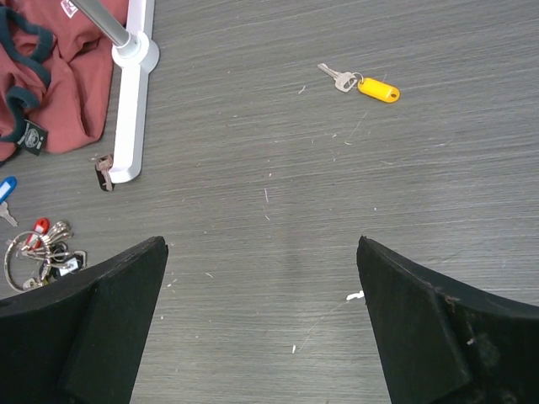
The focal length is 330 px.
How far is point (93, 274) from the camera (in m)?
0.097
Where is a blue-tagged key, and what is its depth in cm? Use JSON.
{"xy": [12, 184], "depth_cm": 47.6}
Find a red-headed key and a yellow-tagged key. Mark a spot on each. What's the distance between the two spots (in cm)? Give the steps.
Red-headed key: pixel (42, 225), depth ≈ 45.1 cm
Yellow-tagged key: pixel (379, 90), depth ≈ 37.3 cm
Gap in the image plane ≈ 46.3 cm
Depth gap = 45.1 - 37.3 = 7.8 cm
Total distance = sqrt(gap in the image plane^2 + depth gap^2) = sqrt(46.3^2 + 7.8^2) = 47.0 cm
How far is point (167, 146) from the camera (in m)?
0.431
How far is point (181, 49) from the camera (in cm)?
45.5
